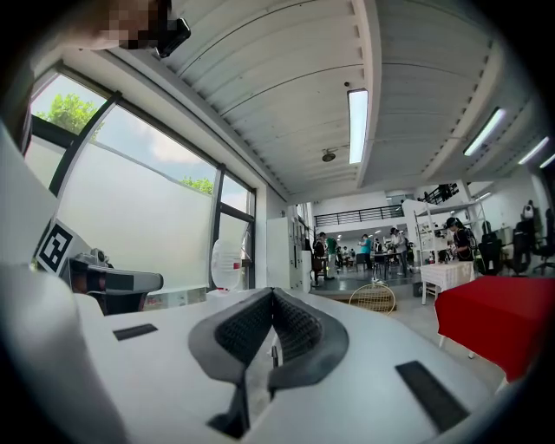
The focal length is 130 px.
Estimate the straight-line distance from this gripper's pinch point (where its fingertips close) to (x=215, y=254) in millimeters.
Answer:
1100

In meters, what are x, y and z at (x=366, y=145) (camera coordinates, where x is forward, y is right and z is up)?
(1.532, 1.349, 1.191)

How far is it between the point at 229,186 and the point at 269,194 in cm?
85.8

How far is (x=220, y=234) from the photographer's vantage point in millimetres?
1852

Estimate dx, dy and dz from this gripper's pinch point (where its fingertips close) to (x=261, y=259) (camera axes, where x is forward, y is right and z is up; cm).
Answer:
(217.9, -23.5, -55.3)

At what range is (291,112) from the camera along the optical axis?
1.340 m

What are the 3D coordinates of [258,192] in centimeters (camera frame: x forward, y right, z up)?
(261.0, -33.0, 66.6)

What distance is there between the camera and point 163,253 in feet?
3.651

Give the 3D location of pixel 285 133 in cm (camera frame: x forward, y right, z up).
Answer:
(168.7, 15.6, 134.1)

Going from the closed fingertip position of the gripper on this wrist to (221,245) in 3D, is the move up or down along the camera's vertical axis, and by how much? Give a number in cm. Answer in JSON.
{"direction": "down", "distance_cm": 11.8}

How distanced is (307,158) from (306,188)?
3.804ft

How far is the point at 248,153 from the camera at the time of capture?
74.68 inches

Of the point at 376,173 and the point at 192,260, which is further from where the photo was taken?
the point at 376,173

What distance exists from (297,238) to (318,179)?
1454 mm

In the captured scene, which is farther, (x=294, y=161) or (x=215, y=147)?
(x=294, y=161)

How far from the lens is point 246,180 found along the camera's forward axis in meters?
2.385

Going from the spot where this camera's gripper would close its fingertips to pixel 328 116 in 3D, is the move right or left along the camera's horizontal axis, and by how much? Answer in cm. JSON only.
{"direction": "right", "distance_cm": 70.2}

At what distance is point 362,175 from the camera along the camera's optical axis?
91.74 inches

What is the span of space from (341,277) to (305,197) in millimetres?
2998

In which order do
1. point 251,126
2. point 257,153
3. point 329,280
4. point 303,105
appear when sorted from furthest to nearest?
point 329,280 → point 257,153 → point 251,126 → point 303,105

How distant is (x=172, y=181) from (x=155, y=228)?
0.561m

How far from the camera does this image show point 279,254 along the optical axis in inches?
85.19

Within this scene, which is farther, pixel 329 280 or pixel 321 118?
pixel 329 280

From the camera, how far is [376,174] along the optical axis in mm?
2476

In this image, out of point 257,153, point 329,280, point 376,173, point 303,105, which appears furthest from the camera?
point 329,280

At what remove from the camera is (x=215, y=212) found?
5.513ft

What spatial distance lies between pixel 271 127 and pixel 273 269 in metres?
2.184
